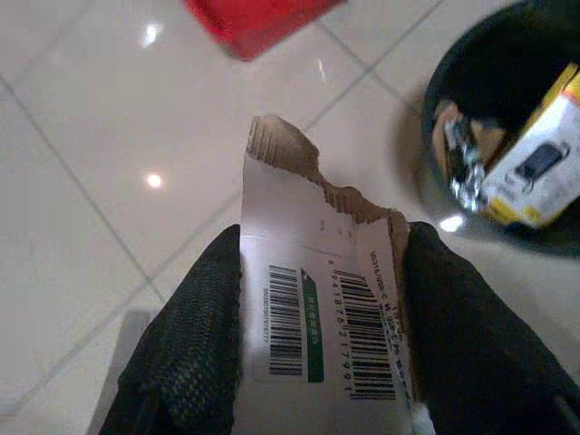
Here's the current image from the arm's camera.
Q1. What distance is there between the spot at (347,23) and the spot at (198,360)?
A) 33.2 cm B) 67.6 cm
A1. B

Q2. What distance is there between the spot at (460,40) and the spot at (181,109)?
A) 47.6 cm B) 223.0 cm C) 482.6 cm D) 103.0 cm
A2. A

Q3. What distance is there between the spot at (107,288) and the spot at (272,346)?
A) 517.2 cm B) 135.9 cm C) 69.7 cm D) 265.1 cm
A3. C

